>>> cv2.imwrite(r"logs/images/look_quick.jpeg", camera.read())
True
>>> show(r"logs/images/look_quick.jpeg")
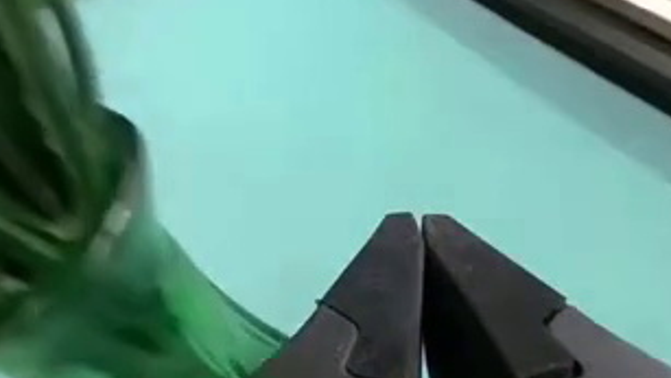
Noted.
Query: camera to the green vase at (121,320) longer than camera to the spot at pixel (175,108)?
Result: nope
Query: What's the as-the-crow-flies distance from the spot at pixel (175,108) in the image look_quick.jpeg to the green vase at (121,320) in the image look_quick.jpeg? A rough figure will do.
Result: Close to 8 inches.
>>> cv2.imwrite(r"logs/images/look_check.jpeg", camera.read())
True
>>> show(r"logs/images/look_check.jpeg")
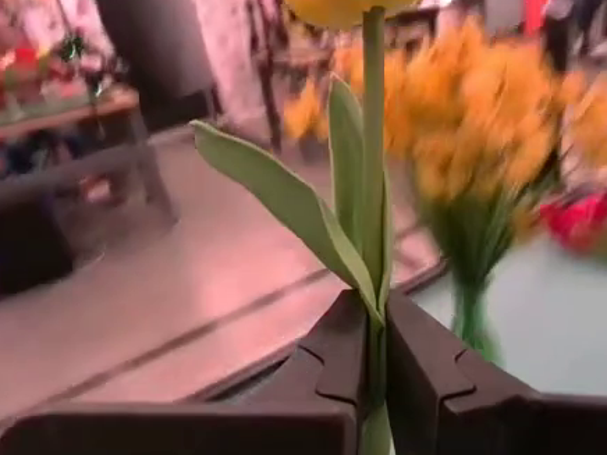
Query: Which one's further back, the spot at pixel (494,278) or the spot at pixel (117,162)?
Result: The spot at pixel (117,162) is further.
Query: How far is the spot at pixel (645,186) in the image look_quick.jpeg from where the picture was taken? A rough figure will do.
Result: The spot at pixel (645,186) in the image look_quick.jpeg sits about 8 inches away.
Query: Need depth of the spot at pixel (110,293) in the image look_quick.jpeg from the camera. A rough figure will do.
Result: Estimated at 4 inches.
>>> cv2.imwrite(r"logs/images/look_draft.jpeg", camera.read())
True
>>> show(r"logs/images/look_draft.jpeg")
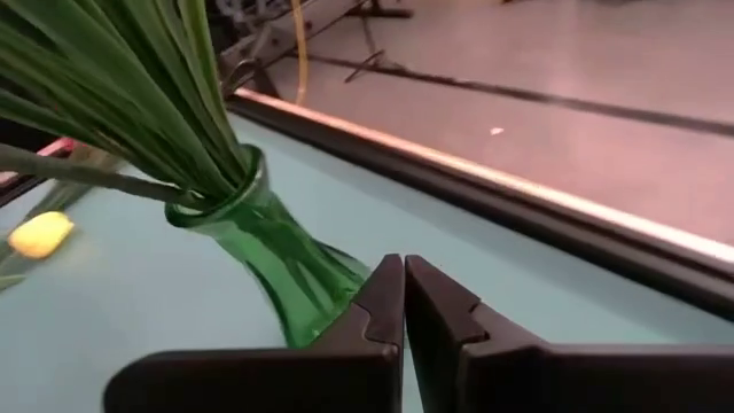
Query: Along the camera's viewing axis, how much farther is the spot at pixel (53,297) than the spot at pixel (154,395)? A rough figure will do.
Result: Depth difference is 11 inches.
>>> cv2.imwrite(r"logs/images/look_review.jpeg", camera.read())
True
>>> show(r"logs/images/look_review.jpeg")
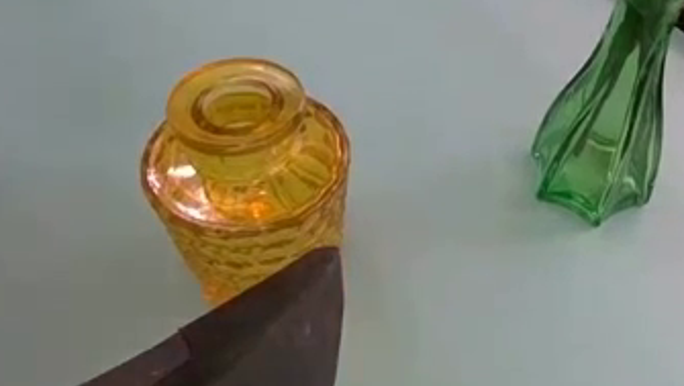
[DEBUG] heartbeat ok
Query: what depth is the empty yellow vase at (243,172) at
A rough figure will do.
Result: Depth: 9 inches.
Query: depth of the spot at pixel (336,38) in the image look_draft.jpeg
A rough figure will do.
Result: Its depth is about 115 inches.
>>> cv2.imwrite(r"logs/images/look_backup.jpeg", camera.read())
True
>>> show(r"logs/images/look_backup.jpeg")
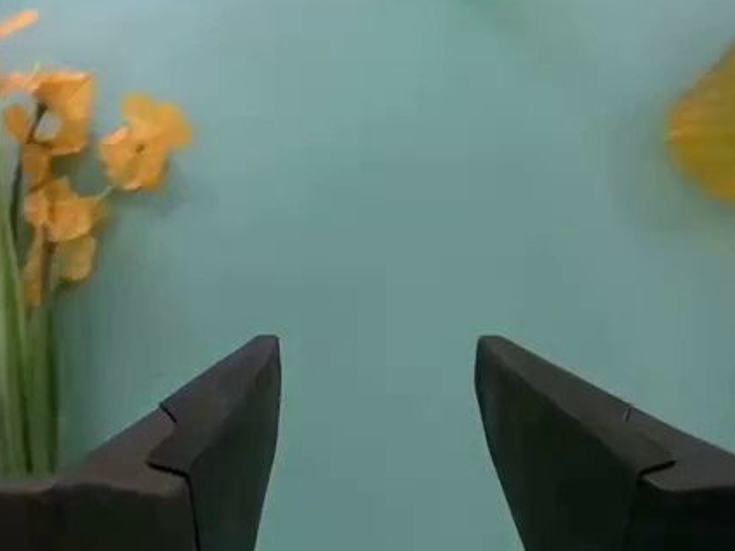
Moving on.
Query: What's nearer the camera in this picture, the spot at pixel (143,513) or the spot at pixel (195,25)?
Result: It looks like the spot at pixel (143,513) is nearer.
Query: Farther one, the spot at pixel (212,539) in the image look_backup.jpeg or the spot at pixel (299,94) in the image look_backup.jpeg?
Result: The spot at pixel (299,94) in the image look_backup.jpeg sits farther back.
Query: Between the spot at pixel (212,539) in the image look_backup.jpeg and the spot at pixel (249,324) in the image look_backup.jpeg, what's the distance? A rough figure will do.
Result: I'd say 6 inches.
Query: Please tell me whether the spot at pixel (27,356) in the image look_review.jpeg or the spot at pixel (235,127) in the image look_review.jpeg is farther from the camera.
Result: Probably the spot at pixel (27,356) in the image look_review.jpeg.
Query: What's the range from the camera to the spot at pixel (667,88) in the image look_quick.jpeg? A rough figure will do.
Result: 8 inches.
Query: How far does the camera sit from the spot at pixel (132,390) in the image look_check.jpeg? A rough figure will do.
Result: Maybe 70 inches.
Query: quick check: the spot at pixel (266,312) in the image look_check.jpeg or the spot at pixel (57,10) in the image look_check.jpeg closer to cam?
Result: The nearer one is the spot at pixel (266,312) in the image look_check.jpeg.
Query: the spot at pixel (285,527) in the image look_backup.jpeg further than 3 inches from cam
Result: yep
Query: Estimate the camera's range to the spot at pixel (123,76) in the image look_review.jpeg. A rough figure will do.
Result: Around 15 inches.
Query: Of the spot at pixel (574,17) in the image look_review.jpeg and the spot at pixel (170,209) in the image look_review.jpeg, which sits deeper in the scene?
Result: My answer is the spot at pixel (574,17) in the image look_review.jpeg.
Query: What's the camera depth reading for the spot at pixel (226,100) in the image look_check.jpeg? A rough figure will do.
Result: About 176 inches from the camera.
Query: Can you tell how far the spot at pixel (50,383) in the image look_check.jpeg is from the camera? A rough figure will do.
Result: I'd say 75 inches.
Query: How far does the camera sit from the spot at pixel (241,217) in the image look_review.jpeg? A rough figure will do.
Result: It's 9 inches away.
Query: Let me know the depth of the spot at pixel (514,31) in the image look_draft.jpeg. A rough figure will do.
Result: 90 inches or so.
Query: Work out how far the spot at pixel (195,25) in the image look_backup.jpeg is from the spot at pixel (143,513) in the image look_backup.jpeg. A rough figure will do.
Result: roughly 9 inches
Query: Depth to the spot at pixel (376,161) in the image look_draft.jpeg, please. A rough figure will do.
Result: The camera is 12 inches from the spot at pixel (376,161) in the image look_draft.jpeg.
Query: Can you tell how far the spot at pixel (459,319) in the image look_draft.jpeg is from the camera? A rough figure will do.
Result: It's roughly 3 inches from the lens.
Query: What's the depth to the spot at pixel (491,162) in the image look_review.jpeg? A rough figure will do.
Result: It's about 13 inches away.
